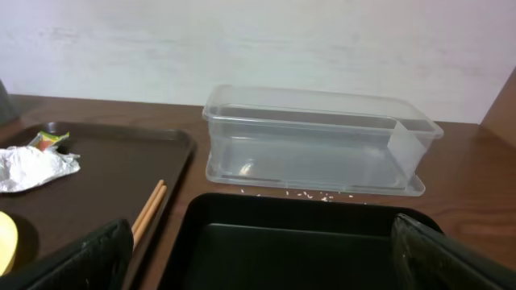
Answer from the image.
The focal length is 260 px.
Which direction and how far sideways to align the fingertips with the black tray seen at (259, 242)?
Right 0.3 cm
What is the remaining forward travel for the fingers to reach the black tray seen at (259, 242)?
14.9 cm
Using the camera on my hand, how far up or down is the black tray seen at (259, 242) from where I point?
Down 15.1 cm
